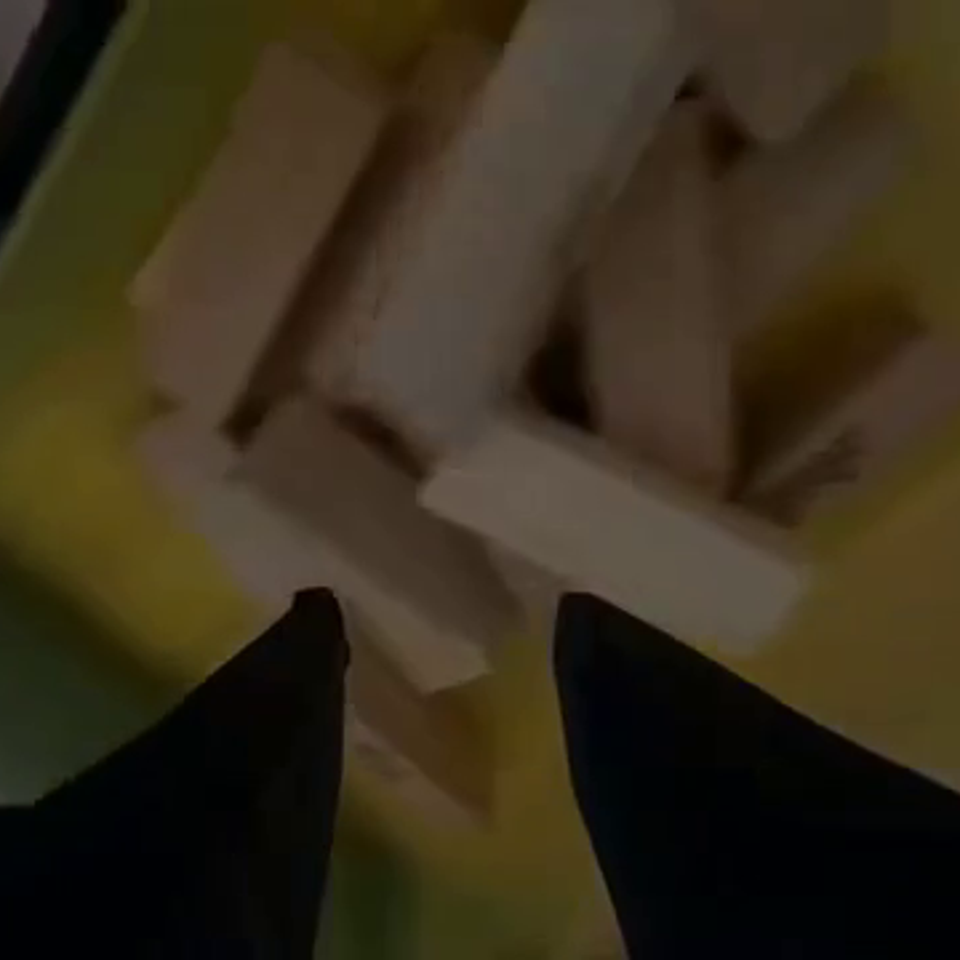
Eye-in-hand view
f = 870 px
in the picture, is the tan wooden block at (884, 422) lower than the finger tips No
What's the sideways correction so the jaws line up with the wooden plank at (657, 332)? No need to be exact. Right by 4 cm
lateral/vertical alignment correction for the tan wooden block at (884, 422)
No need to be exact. Right by 9 cm, then up by 1 cm
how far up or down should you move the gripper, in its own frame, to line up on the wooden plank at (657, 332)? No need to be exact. Up by 3 cm
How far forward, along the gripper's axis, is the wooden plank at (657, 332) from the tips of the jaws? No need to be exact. 6 cm
